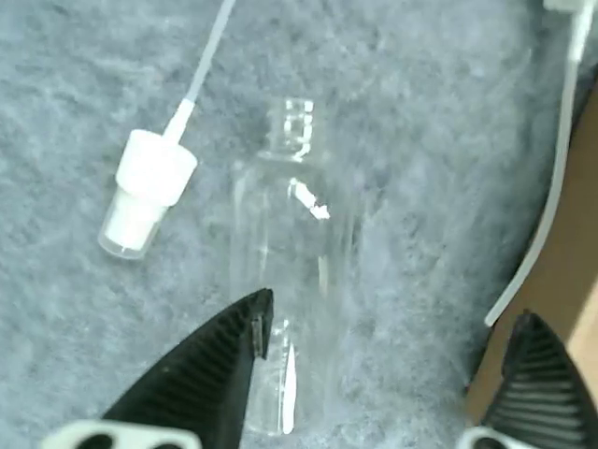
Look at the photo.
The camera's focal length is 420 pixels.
The distance between the lens and the spot at (380, 321) is 178 mm.
The distance between the lens and the spot at (572, 68) is 147 mm.
The distance between the lens and the spot at (7, 343) is 177 mm.
